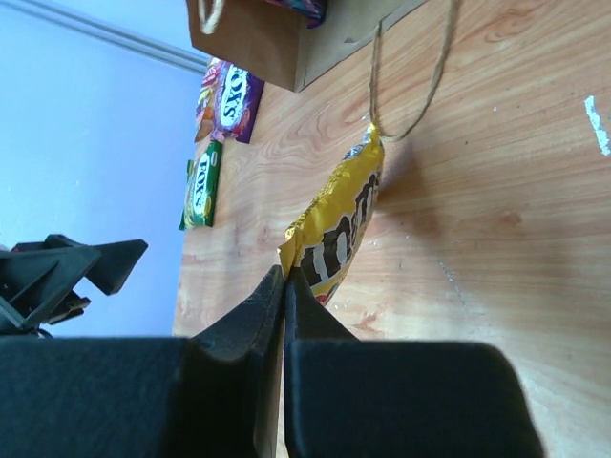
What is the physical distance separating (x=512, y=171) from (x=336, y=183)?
0.081 metres

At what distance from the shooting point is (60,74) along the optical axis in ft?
2.397

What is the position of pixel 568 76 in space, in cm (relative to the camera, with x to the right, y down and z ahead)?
(11.1, -6.3, 15.4)

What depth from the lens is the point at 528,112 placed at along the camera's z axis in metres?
0.167

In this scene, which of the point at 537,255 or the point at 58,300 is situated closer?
the point at 537,255

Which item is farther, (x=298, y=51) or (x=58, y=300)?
(x=298, y=51)

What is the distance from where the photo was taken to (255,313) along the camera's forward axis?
3.69 inches

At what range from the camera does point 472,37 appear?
0.200 meters

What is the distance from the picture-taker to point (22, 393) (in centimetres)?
3.0

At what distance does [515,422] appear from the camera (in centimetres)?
2.9

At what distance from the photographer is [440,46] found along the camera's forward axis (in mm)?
220

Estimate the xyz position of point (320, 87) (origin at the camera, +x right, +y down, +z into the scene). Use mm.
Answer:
(16, -130, 345)

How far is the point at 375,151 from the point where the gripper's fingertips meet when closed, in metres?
0.092

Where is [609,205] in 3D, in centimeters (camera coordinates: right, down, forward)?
(11.2, -0.8, 13.5)

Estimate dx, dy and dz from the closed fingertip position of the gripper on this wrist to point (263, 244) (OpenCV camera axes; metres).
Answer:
(-0.036, 0.000, 0.255)

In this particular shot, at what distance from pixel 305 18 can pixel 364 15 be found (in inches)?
4.45

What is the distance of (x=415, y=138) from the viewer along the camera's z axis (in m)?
0.227

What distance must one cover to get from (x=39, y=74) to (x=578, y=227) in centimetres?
89.2

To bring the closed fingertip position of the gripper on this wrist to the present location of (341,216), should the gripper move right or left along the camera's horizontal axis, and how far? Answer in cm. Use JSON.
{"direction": "right", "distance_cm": 2.3}

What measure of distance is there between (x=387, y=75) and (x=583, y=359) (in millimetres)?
204

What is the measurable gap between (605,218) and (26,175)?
848mm

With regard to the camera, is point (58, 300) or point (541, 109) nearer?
point (541, 109)

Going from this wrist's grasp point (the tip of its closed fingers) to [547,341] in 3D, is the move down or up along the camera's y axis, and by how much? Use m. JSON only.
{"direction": "down", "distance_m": 0.026}

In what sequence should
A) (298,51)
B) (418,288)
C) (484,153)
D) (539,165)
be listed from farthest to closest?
(298,51) → (418,288) → (484,153) → (539,165)

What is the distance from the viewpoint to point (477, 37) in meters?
0.197

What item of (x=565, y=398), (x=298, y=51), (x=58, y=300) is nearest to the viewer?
(x=565, y=398)

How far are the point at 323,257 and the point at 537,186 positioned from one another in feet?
0.319
